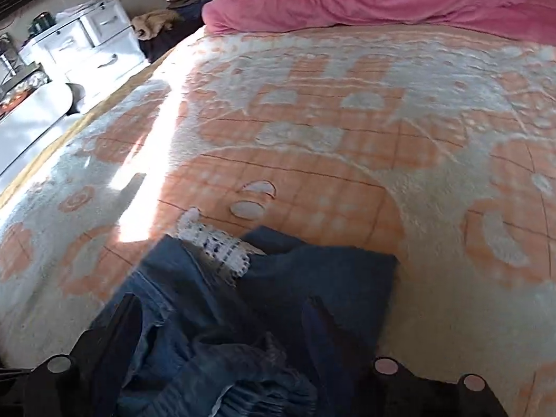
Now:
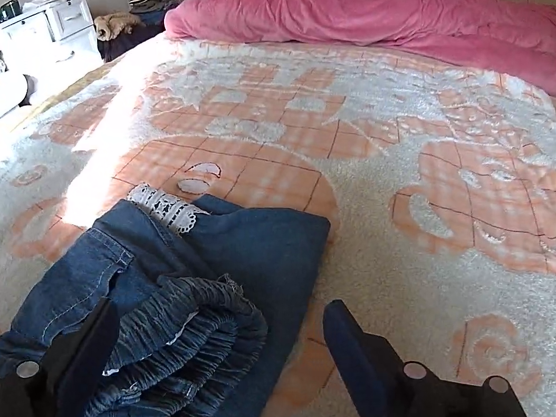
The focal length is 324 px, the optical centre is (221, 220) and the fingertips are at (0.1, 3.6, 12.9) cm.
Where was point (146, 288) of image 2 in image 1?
[182, 350]
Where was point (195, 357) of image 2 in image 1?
out of view
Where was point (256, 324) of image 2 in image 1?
[304, 391]
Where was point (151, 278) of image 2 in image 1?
[189, 338]
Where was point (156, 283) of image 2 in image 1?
[191, 347]
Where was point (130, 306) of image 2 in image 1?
[170, 373]
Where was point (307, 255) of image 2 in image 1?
[371, 302]
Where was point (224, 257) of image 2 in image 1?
[277, 306]
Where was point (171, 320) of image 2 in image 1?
[204, 398]
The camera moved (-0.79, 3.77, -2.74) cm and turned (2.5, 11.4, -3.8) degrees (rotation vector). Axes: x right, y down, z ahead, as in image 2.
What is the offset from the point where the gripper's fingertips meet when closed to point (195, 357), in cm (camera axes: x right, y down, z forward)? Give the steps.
Same point in image 1: out of view, so can't triangulate
Depth ≈ 15.8 cm
Right of the camera ≈ -1.4 cm
Down from the camera ≈ 7.2 cm
From the fingertips = (right, down, depth) - fingertips = (-1.4, 7.2, 15.8) - (0.1, 3.6, 12.9) = (-1.5, 3.6, 2.9) cm
Between the fingers? no
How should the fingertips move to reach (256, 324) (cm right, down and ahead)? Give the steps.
Same point in image 1: (304, 391)
Lens distortion: too large to triangulate
Depth ≈ 17.0 cm
Right of the camera ≈ 1.9 cm
Down from the camera ≈ 5.7 cm
From the fingertips = (right, down, depth) - fingertips = (1.9, 5.7, 17.0) - (0.1, 3.6, 12.9) = (1.8, 2.1, 4.1) cm
Between the fingers? no
